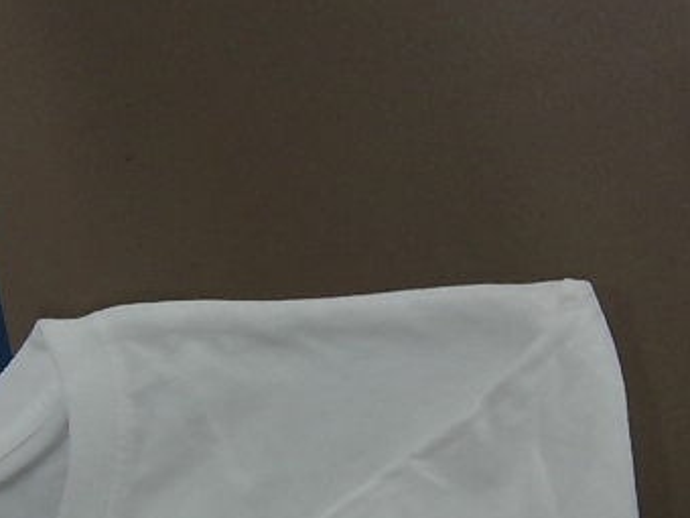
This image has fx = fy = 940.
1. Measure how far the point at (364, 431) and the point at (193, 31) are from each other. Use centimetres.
17 cm
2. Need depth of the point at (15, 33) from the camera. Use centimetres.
39 cm
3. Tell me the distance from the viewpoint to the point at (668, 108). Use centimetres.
31 cm
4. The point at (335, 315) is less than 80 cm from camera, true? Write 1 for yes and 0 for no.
1
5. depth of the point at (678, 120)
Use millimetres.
313 mm
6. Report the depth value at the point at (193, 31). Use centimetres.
37 cm
